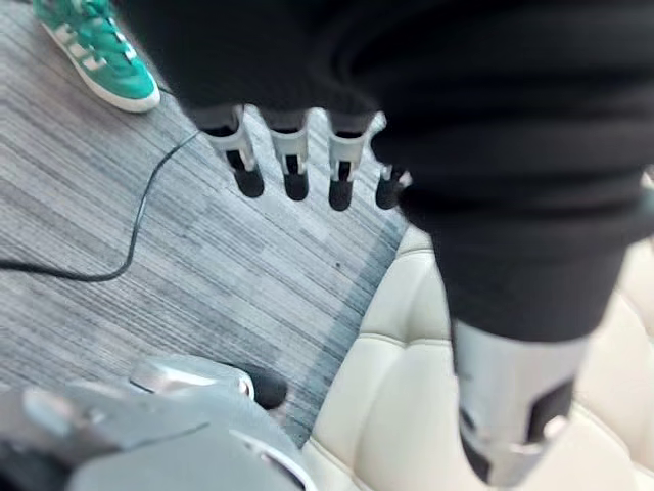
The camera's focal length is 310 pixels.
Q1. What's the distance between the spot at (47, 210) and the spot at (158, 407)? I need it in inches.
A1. around 19.7 inches

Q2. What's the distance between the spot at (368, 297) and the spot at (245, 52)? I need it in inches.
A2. around 24.7 inches

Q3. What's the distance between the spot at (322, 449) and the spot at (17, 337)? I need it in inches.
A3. around 17.5 inches

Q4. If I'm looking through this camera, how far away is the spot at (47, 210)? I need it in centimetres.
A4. around 46.5 centimetres

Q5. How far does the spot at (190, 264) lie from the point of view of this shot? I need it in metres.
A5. around 0.535 metres

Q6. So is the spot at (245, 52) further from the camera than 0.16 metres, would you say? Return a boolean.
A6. false

